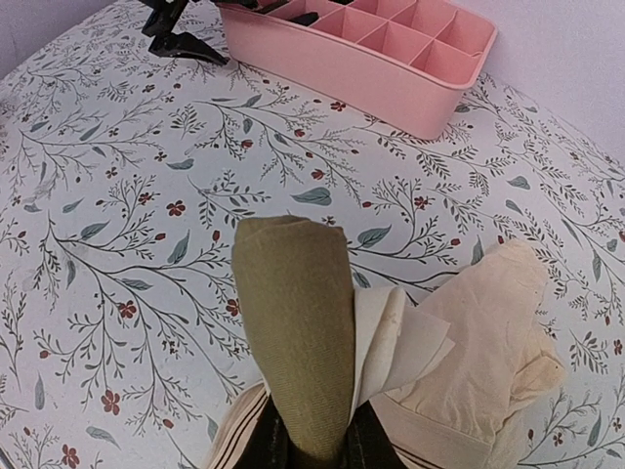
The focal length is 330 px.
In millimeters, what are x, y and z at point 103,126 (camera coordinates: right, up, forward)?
(-245, 122, 320)

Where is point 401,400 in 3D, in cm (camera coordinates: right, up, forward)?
(5.7, -11.0, 19.3)

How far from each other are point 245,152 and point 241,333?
16.8 cm

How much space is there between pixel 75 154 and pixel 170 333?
9.45 inches

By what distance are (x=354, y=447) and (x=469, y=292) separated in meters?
0.21

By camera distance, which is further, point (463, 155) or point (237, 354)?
point (463, 155)

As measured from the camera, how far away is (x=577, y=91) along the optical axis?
1.127 feet

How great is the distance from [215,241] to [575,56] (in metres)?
0.50

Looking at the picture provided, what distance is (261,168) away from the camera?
0.973 ft

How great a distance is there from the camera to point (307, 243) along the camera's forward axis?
8.6 cm

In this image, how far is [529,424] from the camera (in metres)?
0.20

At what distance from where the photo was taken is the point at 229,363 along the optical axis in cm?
21.4

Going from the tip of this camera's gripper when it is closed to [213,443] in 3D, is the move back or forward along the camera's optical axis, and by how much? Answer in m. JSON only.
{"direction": "forward", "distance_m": 0.092}

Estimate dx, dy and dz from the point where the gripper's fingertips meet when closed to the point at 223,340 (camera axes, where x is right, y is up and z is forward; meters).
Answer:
(-0.066, -0.025, 0.128)

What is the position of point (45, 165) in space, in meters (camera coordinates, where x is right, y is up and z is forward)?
(-0.309, 0.076, 0.290)

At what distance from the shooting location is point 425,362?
3.40 inches

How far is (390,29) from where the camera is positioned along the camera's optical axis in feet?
1.11

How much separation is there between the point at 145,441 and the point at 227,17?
0.42m

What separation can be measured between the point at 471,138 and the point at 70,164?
1.469ft

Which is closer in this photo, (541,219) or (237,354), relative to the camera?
(237,354)

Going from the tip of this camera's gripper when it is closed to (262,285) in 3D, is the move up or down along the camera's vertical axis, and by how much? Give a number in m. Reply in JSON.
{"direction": "up", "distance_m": 0.039}

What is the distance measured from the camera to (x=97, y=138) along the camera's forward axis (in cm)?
31.0

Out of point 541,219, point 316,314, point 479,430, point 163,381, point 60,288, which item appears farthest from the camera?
point 541,219

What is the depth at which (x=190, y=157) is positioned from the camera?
0.983 feet

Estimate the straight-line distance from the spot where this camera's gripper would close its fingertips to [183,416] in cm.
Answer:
15.4

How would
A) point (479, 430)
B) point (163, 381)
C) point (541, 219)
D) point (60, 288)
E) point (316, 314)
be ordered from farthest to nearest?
1. point (541, 219)
2. point (60, 288)
3. point (163, 381)
4. point (479, 430)
5. point (316, 314)
